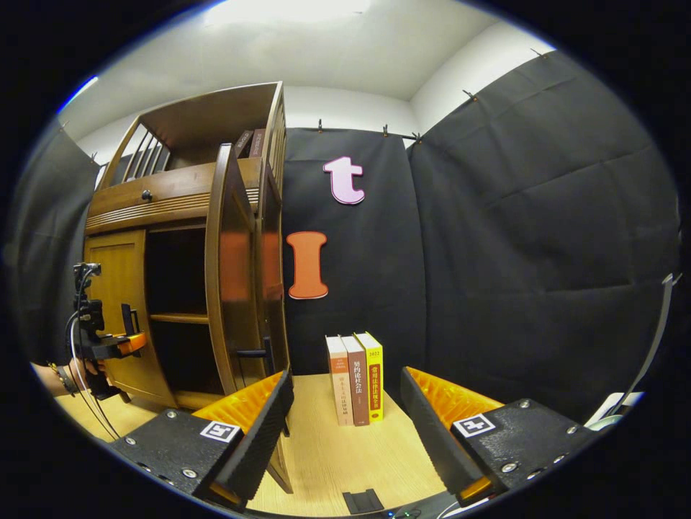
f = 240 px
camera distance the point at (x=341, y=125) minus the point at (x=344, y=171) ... 638 mm
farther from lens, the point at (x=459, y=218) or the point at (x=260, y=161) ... The point at (x=459, y=218)
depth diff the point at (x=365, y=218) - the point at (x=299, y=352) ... 137 mm
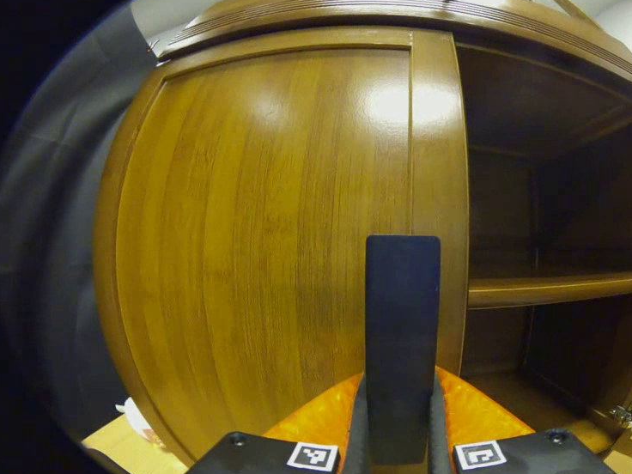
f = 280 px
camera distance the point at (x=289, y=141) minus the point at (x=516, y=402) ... -124 mm
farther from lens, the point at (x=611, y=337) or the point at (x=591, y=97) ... The point at (x=611, y=337)
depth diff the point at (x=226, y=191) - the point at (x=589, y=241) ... -81 mm
